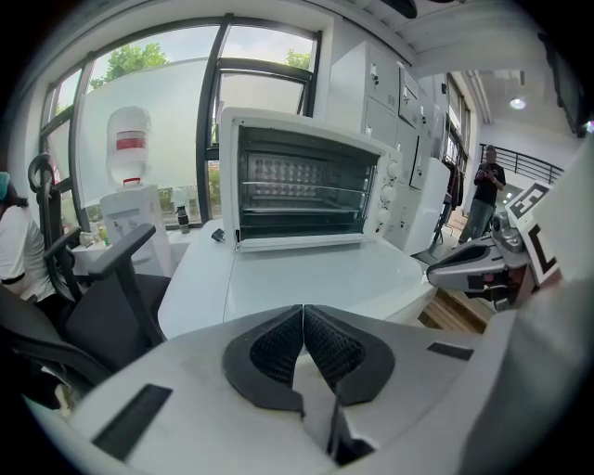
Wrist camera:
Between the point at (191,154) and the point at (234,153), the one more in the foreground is the point at (234,153).
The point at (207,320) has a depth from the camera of 14.9 centimetres.
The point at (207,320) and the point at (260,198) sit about 38.4 centimetres from each other.
